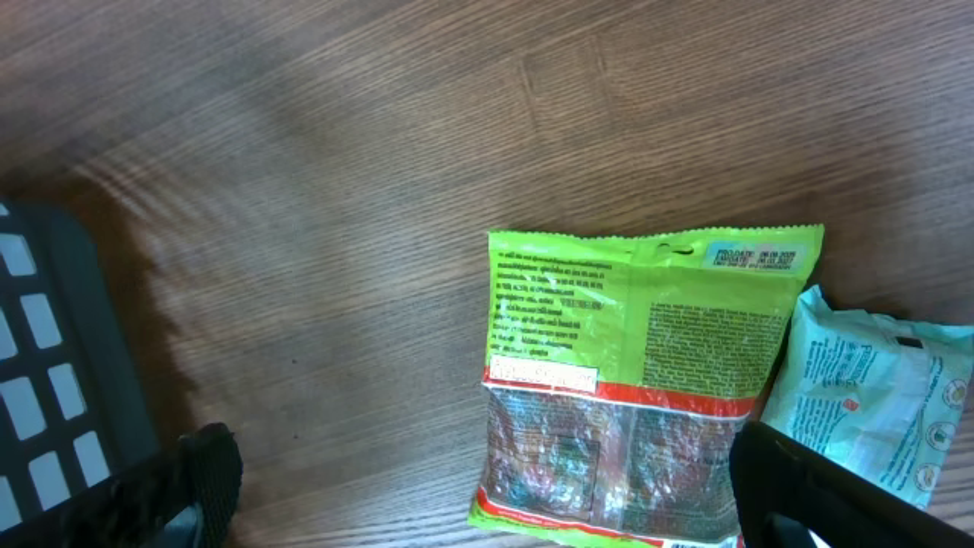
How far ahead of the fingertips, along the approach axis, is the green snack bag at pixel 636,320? The green snack bag at pixel 636,320: 0.12 meters.
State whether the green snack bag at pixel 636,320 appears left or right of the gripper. Confirmed: right.
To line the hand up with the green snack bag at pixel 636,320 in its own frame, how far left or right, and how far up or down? You'd move 0.07 meters to the right and 0.04 meters down.
